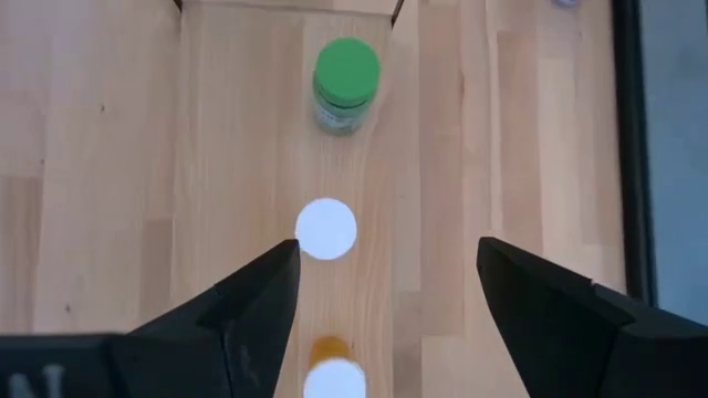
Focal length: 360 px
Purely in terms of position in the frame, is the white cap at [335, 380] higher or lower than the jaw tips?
Lower
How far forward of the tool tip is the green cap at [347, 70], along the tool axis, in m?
Around 0.167 m
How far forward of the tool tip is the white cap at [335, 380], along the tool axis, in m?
Around 0.101 m
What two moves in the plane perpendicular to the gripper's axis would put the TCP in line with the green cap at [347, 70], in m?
0.016 m to the left, 0.051 m up
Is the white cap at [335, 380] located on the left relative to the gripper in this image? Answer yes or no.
Yes
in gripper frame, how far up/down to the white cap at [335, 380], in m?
0.160 m down
